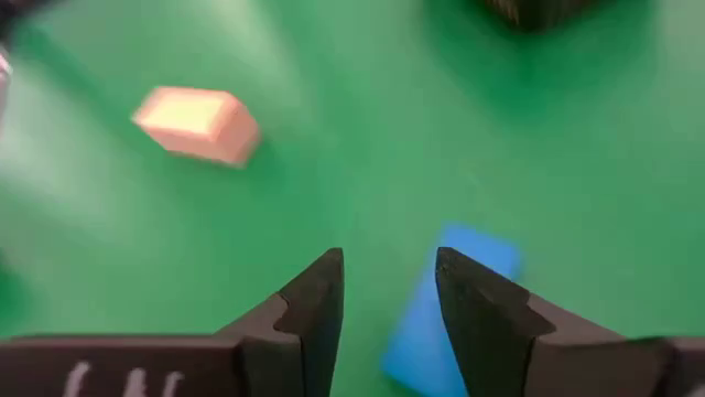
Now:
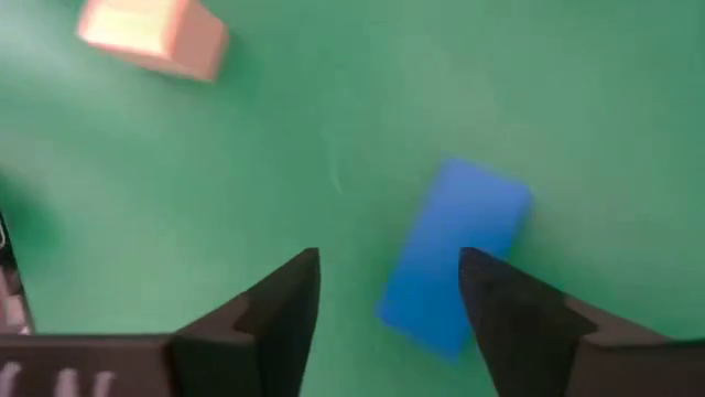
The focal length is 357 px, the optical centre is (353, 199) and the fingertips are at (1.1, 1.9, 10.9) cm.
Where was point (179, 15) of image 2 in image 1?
[228, 110]
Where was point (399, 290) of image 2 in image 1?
[400, 345]
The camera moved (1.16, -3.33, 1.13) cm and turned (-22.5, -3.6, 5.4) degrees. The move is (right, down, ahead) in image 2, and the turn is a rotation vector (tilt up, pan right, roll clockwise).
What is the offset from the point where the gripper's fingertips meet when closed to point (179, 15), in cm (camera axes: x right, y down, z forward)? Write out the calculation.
In image 1: (228, 110)
Lens distortion: small
Without the rotation = (228, 110) rotated by (22.5, 3.6, -5.4) degrees = (215, -46)
Disparity in y = -46 - 15 = -61 px
Pixels from centre = -46 - 199 = -245 px
Depth = (focal length * move down - pixels from centre * move ahead) / disparity = (357 * (-3.33) - (-245) * 1.13) / (-61) = (-1188.81 - (-276.85)) / (-61) = -911.96 / (-61) = 15.0 cm
Right of the camera = (x - centre x) * depth / focal length = (179 - 353) * 15.0 / 357 = -7.3 cm
Down from the camera = (y - centre y) * depth / focal length = (15 - 199) * 15.0 / 357 = -7.7 cm
From the fingertips = (right, down, depth) - fingertips = (-7.3, -7.7, 15.0) - (1.1, 1.9, 10.9) = (-8.4, -9.6, 4.1) cm
Would the fingertips close on that exact spot? no
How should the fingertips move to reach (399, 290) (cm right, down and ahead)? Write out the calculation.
In image 1: (400, 345)
Lens distortion: small
Without the rotation = (400, 345) rotated by (22.5, 3.6, -5.4) degrees = (425, 193)
Disparity in y = 193 - 290 = -97 px
Pixels from centre = 193 - 199 = -6 px
Depth = (focal length * move down - pixels from centre * move ahead) / disparity = (357 * (-3.33) - (-6) * 1.13) / (-97) = (-1188.81 - (-6.78)) / (-97) = -1182.03 / (-97) = 12.2 cm
Right of the camera = (x - centre x) * depth / focal length = (399 - 353) * 12.2 / 357 = 1.6 cm
Down from the camera = (y - centre y) * depth / focal length = (290 - 199) * 12.2 / 357 = 3.1 cm
From the fingertips = (right, down, depth) - fingertips = (1.6, 3.1, 12.2) - (1.1, 1.9, 10.9) = (0.5, 1.2, 1.3) cm
Would the fingertips close on that exact spot? maybe
